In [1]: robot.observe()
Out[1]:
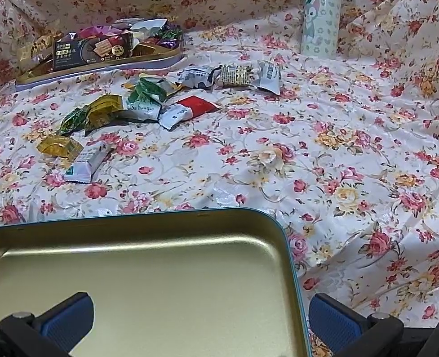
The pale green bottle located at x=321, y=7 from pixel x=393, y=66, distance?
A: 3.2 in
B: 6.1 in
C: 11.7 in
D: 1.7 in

B: 6.1 in

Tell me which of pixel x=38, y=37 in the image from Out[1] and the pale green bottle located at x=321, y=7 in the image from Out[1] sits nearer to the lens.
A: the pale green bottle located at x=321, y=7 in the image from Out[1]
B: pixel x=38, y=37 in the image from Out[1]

A: the pale green bottle located at x=321, y=7 in the image from Out[1]

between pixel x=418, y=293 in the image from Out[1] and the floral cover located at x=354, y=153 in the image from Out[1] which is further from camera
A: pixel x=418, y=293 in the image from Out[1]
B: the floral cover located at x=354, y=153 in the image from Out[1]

B: the floral cover located at x=354, y=153 in the image from Out[1]

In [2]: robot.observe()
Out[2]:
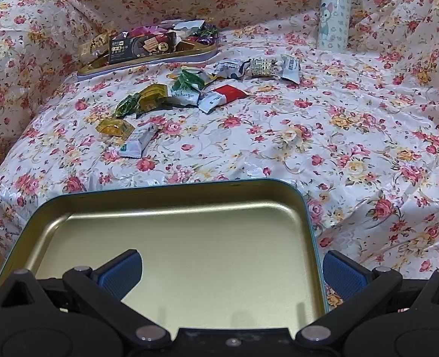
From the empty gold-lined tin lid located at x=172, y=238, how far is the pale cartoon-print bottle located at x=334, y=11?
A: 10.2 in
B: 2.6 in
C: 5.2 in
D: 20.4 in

D: 20.4 in

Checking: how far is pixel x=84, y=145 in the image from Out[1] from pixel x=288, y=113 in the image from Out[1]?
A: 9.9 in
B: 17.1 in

A: 9.9 in

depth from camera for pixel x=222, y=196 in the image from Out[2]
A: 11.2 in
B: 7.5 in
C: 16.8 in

A: 11.2 in

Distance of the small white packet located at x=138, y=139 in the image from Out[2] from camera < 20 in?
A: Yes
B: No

A: Yes

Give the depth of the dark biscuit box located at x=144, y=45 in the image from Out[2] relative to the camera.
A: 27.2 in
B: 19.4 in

B: 19.4 in

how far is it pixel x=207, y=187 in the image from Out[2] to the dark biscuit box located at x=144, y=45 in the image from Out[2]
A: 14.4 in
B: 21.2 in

A: 14.4 in

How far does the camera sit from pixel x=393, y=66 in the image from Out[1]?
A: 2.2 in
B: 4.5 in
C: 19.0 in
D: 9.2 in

C: 19.0 in

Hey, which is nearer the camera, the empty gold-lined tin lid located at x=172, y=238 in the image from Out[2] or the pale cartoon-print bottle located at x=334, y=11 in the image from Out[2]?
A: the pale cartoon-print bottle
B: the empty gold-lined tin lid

B: the empty gold-lined tin lid

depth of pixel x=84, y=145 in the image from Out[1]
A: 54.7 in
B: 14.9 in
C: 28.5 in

B: 14.9 in

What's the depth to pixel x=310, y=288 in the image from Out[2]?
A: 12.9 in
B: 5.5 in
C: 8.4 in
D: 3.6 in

C: 8.4 in

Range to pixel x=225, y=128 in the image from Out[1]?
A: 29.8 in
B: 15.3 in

B: 15.3 in

